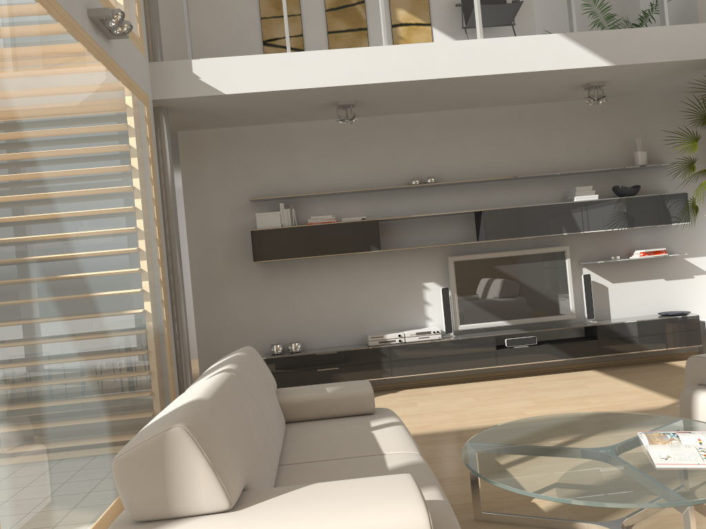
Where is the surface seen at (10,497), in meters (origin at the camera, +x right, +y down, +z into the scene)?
(-1.24, 0.85, 2.22)

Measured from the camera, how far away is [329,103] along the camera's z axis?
17.9 ft

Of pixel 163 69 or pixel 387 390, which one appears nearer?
pixel 163 69

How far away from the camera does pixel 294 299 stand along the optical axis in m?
6.01

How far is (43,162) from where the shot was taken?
2.75m

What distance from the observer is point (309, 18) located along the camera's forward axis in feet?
19.8

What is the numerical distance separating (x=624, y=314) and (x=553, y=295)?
2.65ft

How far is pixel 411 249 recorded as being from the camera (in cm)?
608

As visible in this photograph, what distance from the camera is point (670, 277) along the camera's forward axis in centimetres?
624

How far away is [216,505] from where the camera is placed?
5.58 ft

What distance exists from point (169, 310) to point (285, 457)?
245 cm

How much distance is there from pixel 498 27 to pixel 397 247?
8.03 ft

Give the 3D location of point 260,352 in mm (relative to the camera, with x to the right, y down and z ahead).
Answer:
(-908, 861, 5988)

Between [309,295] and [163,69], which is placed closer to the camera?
[163,69]

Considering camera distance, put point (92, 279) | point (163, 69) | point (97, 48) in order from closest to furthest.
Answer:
point (92, 279)
point (97, 48)
point (163, 69)

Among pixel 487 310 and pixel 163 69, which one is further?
pixel 487 310

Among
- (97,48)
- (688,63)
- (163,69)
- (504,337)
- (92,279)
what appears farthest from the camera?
(504,337)

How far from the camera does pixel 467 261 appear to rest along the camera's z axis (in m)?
6.03

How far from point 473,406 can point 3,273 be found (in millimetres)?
3710

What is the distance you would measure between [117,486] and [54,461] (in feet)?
3.67

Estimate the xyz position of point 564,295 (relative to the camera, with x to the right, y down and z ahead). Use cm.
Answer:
(210, 31, 608)

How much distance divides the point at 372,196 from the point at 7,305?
13.5 ft

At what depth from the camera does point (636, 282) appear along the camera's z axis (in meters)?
6.22
